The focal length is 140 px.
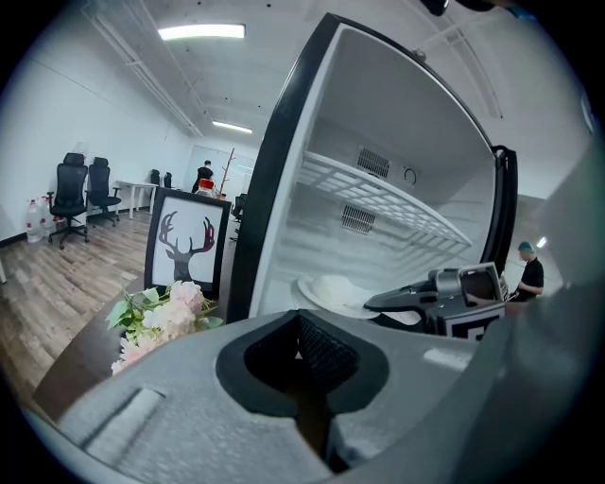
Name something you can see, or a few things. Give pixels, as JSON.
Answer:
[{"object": "wire shelf", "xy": [378, 195]}, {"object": "white plate", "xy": [312, 297]}]

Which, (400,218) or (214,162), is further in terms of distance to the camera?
(214,162)

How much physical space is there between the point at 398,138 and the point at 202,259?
503mm

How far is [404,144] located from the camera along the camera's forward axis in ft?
0.850

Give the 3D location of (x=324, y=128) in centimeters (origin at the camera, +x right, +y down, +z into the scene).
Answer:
(5.4, -25.8, 27.5)

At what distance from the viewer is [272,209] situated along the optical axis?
0.342ft

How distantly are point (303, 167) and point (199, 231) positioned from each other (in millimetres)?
235

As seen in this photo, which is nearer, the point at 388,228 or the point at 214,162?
the point at 388,228

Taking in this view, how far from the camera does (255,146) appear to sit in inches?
137.80

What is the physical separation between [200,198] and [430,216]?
0.393m

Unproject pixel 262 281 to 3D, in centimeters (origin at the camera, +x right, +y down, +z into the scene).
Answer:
(-3.3, 3.5, 11.6)

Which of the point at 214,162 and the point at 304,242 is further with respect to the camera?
the point at 214,162

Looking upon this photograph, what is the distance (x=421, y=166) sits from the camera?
0.303 metres

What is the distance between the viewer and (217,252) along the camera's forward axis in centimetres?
26.7

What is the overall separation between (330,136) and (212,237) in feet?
1.117

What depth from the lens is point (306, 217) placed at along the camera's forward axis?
0.317m

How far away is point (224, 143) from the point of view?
11.150 feet

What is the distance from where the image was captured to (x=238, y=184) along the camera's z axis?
11.820 ft
